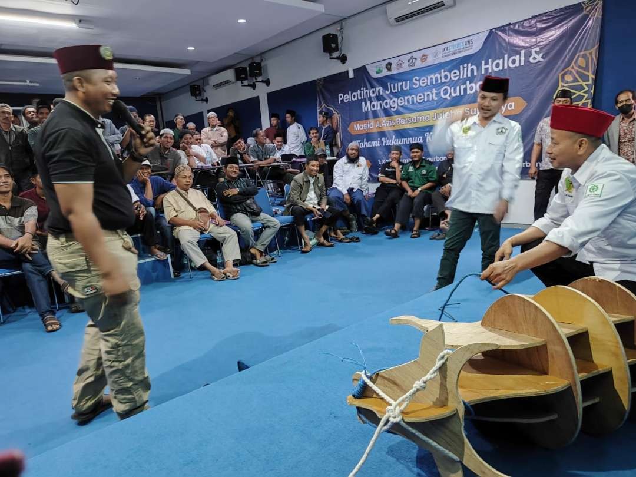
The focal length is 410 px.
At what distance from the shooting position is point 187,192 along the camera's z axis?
4773 mm

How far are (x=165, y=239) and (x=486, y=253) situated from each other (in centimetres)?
344

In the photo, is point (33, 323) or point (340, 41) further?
point (340, 41)

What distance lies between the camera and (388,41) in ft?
23.6

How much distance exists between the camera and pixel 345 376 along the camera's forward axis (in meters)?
1.66

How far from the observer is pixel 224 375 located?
2.36 meters

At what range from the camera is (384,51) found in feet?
24.0

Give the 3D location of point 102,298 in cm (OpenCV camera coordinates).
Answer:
(-81, 23, 156)

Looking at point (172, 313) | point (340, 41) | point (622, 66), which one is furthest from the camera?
point (340, 41)

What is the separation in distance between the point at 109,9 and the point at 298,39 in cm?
384

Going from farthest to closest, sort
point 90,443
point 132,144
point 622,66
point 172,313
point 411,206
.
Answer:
point 411,206
point 622,66
point 172,313
point 132,144
point 90,443

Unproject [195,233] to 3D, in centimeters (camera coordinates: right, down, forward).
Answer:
(-136, -6, 462)

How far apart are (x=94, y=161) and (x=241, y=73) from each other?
31.2 ft

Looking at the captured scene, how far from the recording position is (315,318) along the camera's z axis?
10.2ft

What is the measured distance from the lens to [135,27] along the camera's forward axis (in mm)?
7223

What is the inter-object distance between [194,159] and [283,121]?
3208 millimetres

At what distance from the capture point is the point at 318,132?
862cm

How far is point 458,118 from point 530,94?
335 centimetres

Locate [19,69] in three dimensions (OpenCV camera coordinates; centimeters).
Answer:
(-658, -373, 912)

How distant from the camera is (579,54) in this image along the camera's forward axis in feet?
16.3

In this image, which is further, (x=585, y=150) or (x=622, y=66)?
(x=622, y=66)

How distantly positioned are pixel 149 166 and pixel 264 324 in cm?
291
